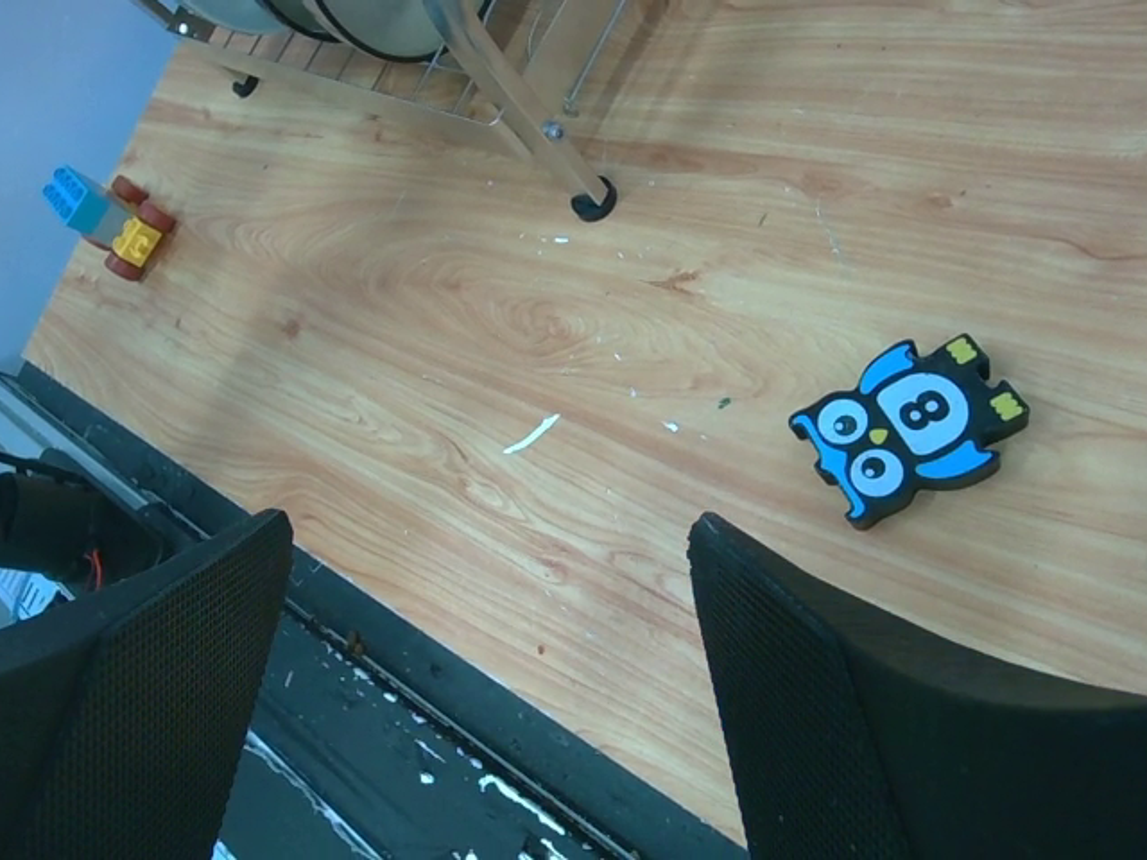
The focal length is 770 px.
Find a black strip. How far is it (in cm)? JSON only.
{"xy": [590, 792], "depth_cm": 31.5}
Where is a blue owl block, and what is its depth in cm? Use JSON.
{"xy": [902, 434], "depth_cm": 27.4}
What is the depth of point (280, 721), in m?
0.409
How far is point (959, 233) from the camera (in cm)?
30.1
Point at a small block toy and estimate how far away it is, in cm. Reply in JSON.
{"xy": [120, 223], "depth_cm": 59.9}
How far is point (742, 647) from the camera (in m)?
0.114
